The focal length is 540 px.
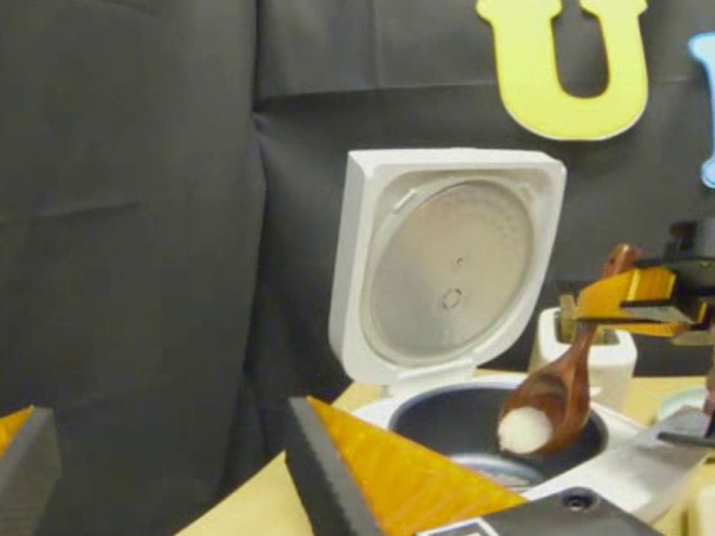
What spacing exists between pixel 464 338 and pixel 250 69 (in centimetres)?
87.8

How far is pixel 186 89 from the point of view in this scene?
93.2 cm

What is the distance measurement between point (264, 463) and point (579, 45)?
4.280 ft

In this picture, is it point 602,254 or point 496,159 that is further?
point 602,254

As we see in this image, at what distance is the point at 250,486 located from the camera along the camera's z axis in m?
0.592

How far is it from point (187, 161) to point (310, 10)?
52.3 centimetres

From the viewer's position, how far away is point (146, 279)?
0.898 meters

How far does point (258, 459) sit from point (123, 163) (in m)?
0.935

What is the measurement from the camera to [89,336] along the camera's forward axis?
0.795 meters

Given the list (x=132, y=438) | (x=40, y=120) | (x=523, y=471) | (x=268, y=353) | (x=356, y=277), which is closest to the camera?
(x=356, y=277)

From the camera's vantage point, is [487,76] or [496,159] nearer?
[496,159]

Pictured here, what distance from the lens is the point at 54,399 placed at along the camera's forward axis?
29.23 inches

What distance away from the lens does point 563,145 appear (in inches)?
37.28

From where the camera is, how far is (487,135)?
3.265ft

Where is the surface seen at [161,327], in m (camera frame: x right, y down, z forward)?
(-0.366, 0.136, 0.949)

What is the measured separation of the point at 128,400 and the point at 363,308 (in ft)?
2.033

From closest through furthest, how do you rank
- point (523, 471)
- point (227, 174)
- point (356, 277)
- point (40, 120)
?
point (356, 277)
point (523, 471)
point (40, 120)
point (227, 174)

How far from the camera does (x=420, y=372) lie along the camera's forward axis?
1.912ft

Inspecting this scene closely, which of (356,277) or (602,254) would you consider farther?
(602,254)

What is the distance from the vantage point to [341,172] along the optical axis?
1.117 metres

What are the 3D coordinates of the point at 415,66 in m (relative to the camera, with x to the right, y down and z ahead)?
(0.146, -0.462, 1.027)

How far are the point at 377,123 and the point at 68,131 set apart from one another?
24.85 inches

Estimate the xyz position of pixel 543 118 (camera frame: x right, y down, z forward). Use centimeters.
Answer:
(38.2, -29.8, 94.5)
